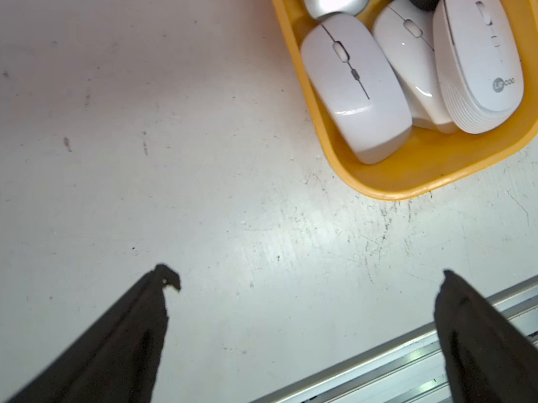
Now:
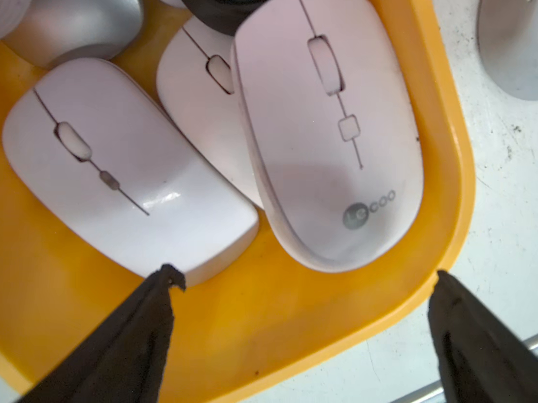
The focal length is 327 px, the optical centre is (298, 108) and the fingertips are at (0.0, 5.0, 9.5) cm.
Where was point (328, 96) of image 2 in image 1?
[486, 26]
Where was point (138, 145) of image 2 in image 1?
[370, 58]
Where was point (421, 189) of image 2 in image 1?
[522, 89]
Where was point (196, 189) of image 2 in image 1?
[392, 90]
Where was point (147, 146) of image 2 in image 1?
[373, 60]
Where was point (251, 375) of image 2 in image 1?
[438, 176]
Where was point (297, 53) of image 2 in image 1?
[471, 6]
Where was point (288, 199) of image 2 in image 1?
[467, 70]
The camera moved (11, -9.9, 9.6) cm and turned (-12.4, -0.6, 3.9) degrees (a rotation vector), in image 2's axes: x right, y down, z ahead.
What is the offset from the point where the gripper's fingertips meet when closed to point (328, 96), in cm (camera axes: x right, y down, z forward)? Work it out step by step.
Same point in image 1: (486, 26)
Lens distortion: small
Corrected for the turn = (486, 26) rotated by (12.4, 0.6, -3.9) degrees = (498, -70)
Parallax in x = 498 − 328 = 170 px
Pixels from centre = 498 − 298 = 200 px
Depth = (focal length × move right − pixels from centre × move ahead) / parallax = (327 × 11 − 200 × 9.6) / 170 = (3597 − 1920) / 170 = 1677 / 170 = 9.9 cm
Right of the camera = (x − centre x) × depth / focal length = (328 − 298) × 9.9 / 327 = 0.9 cm
Down from the camera = (y − centre y) × depth / focal length = (96 − 108) × 9.9 / 327 = -0.4 cm
From the fingertips = (right, down, depth) − fingertips = (0.9, -0.4, 9.9) − (0.0, 5.0, 9.5) = (0.9, -5.4, 0.4) cm
Between the fingers? no
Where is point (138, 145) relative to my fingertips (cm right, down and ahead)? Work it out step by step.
Same point in image 1: (370, 58)
Lens distortion: small
Corrected for the turn = (370, 58) rotated by (12.4, 0.6, -3.9) degrees = (372, -24)
Parallax in x = 372 − 138 = 234 px
Pixels from centre = 372 − 298 = 74 px
Depth = (focal length × move right − pixels from centre × move ahead) / parallax = (327 × 11 − 74 × 9.6) / 234 = (3597 − 710.4) / 234 = 2886.6 / 234 = 12.3 cm
Right of the camera = (x − centre x) × depth / focal length = (138 − 298) × 12.3 / 327 = -6.0 cm
Down from the camera = (y − centre y) × depth / focal length = (145 − 108) × 12.3 / 327 = 1.4 cm
From the fingertips = (right, down, depth) − fingertips = (-6.0, 1.4, 12.3) − (0.0, 5.0, 9.5) = (-6.0, -3.6, 2.8) cm
Between the fingers? no
